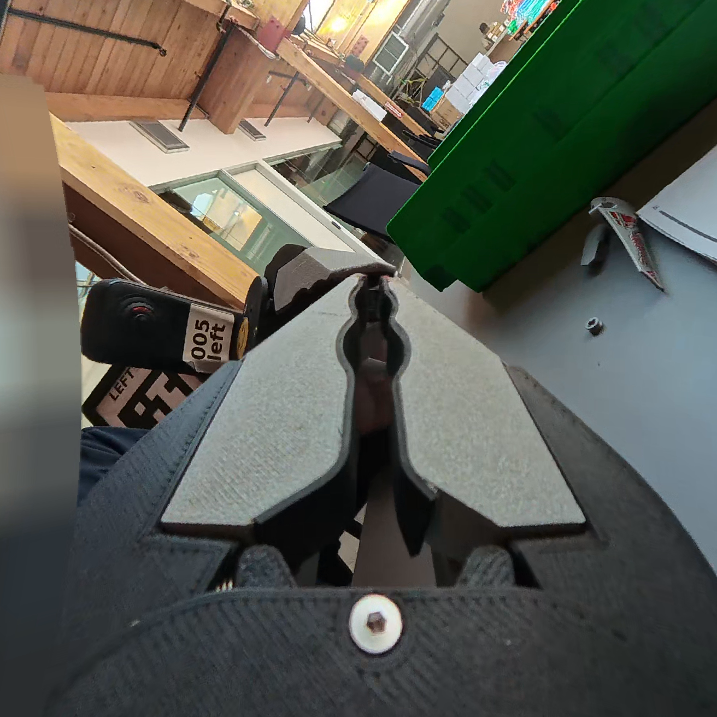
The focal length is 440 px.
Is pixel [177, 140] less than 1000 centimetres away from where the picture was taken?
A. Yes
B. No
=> A. Yes
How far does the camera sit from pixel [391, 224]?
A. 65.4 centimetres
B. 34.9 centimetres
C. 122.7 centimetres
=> B. 34.9 centimetres
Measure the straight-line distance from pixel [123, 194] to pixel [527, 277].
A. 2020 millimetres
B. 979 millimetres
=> B. 979 millimetres
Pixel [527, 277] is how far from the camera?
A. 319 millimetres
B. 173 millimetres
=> A. 319 millimetres
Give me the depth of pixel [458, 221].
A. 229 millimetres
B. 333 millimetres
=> B. 333 millimetres
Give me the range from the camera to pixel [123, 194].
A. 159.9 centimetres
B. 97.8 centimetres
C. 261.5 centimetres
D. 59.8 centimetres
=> B. 97.8 centimetres
